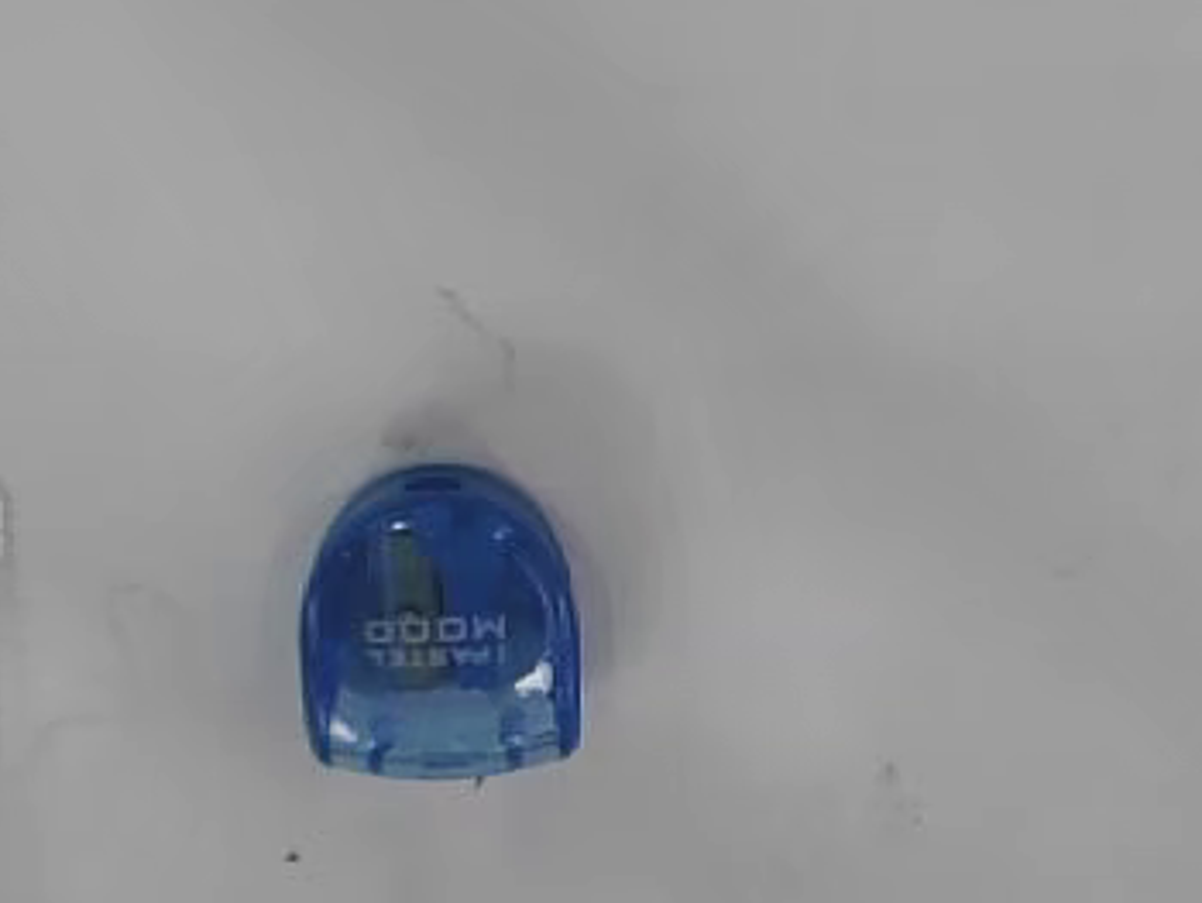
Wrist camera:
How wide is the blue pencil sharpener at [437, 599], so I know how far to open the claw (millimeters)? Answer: 35 mm
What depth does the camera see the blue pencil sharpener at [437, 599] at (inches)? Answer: 8.3 in
